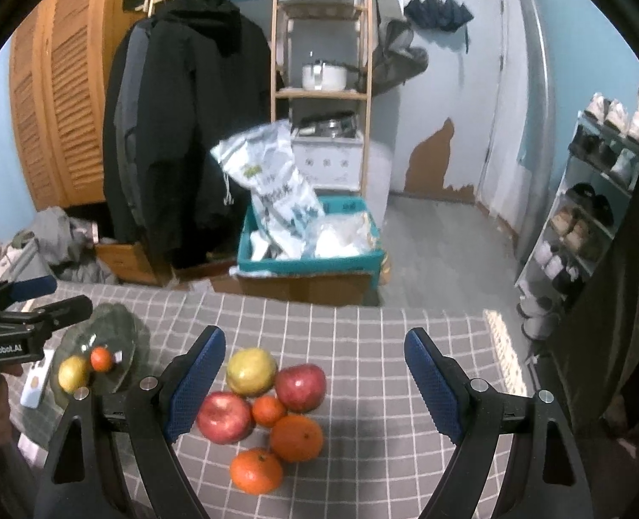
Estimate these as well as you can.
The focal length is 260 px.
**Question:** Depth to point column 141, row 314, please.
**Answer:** 42.5 cm

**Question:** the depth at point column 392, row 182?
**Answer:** 165.4 cm

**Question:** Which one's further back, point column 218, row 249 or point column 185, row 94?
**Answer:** Point column 218, row 249

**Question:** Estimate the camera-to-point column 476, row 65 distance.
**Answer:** 106.6 cm

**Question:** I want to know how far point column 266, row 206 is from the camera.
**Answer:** 62.7 cm

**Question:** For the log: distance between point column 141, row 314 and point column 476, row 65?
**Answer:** 197.3 cm

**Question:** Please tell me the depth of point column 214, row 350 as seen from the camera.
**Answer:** 9.6 cm

